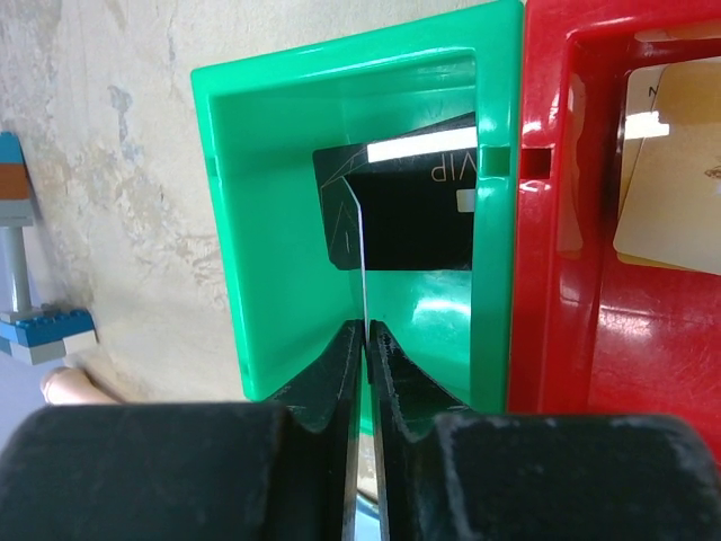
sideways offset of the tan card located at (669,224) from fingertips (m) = 0.088 right
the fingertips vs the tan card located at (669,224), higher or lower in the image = lower
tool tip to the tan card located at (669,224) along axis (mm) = 11
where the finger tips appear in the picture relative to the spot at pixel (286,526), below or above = above
